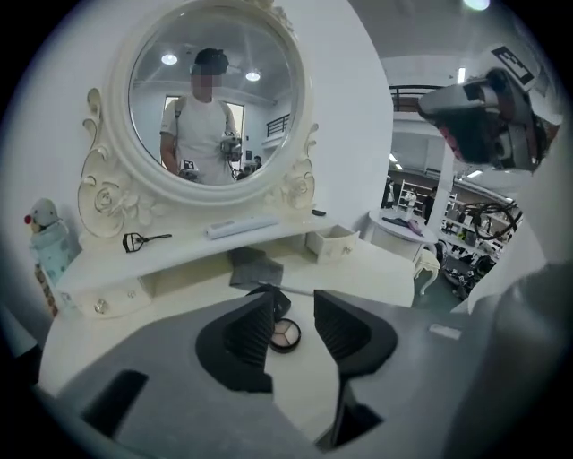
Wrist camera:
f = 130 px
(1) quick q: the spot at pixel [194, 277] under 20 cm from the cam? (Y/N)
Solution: N.
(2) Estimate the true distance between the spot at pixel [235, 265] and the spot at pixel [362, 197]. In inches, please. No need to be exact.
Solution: Straight line: 39 in.
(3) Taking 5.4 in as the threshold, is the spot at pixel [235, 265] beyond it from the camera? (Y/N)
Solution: Y.
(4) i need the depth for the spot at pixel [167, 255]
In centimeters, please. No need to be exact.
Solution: 18 cm from the camera.
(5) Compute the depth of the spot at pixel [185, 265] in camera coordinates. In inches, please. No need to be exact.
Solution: Somewhere near 11 in.
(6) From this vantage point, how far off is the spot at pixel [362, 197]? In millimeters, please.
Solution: Looks like 955 mm.
